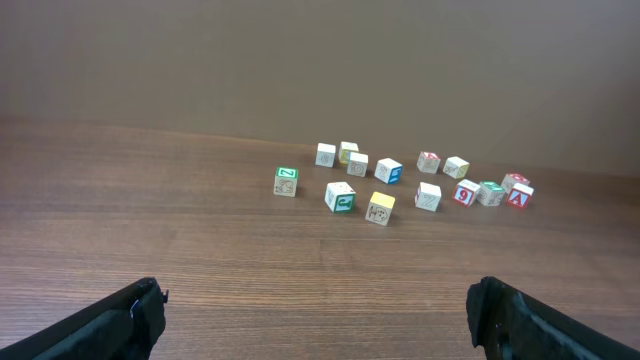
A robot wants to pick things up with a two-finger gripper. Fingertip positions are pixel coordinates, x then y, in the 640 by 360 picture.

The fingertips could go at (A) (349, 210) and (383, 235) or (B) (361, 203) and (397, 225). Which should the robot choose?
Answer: B

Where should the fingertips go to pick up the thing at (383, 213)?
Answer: [[360, 208], [396, 219]]

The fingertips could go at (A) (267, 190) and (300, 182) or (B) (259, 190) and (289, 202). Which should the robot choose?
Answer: A

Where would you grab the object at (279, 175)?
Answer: [[267, 184], [302, 188]]

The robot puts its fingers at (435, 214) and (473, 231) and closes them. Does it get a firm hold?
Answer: No

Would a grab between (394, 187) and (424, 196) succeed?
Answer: No

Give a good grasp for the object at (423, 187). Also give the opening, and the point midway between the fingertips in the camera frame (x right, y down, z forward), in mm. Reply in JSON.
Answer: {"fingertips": [[409, 197], [440, 205]], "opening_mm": 47, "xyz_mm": [158, 32, 491]}

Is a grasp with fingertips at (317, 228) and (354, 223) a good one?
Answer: No

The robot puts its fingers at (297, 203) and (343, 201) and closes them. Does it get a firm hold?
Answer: No

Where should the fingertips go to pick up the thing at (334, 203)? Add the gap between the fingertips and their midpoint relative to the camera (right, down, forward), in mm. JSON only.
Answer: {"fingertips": [[314, 202], [358, 201]], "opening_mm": 66, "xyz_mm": [23, 29, 454]}

